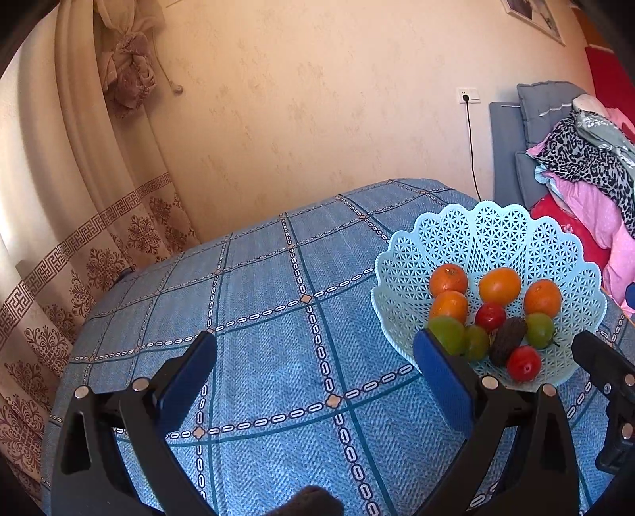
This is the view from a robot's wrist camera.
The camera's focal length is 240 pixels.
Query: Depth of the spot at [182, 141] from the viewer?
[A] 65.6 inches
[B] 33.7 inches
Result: B
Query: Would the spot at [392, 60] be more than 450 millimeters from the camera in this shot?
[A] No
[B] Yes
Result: B
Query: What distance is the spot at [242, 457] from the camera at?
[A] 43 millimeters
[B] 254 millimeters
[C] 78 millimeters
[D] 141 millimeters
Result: D
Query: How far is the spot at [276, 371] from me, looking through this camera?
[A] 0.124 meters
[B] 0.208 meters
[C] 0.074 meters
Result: B
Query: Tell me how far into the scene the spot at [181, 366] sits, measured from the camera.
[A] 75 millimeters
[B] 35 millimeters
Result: A
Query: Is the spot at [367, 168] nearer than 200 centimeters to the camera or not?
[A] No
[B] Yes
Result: B
